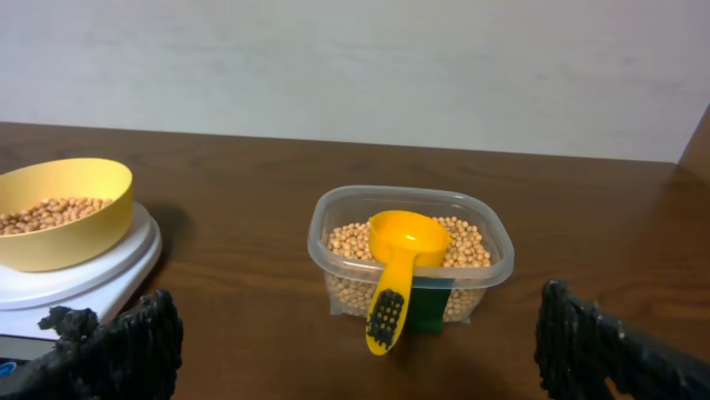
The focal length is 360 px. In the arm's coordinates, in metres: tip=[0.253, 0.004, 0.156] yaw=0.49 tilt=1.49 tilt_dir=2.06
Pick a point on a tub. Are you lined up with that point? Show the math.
Tub: at (469, 243)
Spot straight below the gripper: below the picture
Gap right in the picture ≈ 0.104 m
Gap up in the picture ≈ 0.186 m
Picture right, in the arm's axes = (cos(yaw), sin(yaw)) = (cos(0.49), sin(0.49)) = (0.882, 0.471)
Picture up, in the arm's axes = (-sin(yaw), cos(yaw)) = (-0.471, 0.882)
Move = gap right × picture right + gap up × picture up = 0.104 × (0.882, 0.471) + 0.186 × (-0.471, 0.882) = (0.004, 0.213) m
New position = tip + move = (0.253, 0.004) + (0.004, 0.213) = (0.257, 0.217) m
Distance to move = √(0.004² + 0.213²) = 0.213 m
Lined up (within 0.02 m)? 0.213 ≥ 0.02, so no
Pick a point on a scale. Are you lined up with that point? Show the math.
Scale: at (77, 270)
Spot straight below the gripper: below the picture
Gap right in the picture ≈ -0.211 m
Gap up in the picture ≈ 0.148 m
Picture right, in the arm's axes = (cos(yaw), sin(yaw)) = (cos(0.49), sin(0.49)) = (0.882, 0.471)
Picture up, in the arm's axes = (-sin(yaw), cos(yaw)) = (-0.471, 0.882)
Move = gap right × picture right + gap up × picture up = -0.211 × (0.882, 0.471) + 0.148 × (-0.471, 0.882) = (-0.256, 0.031) m
New position = tip + move = (0.253, 0.004) + (-0.256, 0.031) = (-0.003, 0.035) m
Distance to move = √((-0.256)² + 0.031²) = 0.258 m
Lined up (within 0.02 m)? 0.258 ≥ 0.02, so no
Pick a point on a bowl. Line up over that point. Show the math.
Bowl: at (63, 209)
Spot straight below the gripper: below the picture
Gap right in the picture ≈ -0.259 m
Gap up in the picture ≈ 0.209 m
Picture right, in the arm's axes = (cos(yaw), sin(yaw)) = (cos(0.49), sin(0.49)) = (0.882, 0.471)
Picture up, in the arm's axes = (-sin(yaw), cos(yaw)) = (-0.471, 0.882)
Move = gap right × picture right + gap up × picture up = -0.259 × (0.882, 0.471) + 0.209 × (-0.471, 0.882) = (-0.327, 0.062) m
New position = tip + move = (0.253, 0.004) + (-0.327, 0.062) = (-0.074, 0.066) m
Distance to move = √((-0.327)² + 0.062²) = 0.333 m
Lined up already (within 0.02 m)? 0.333 ≥ 0.02, so no
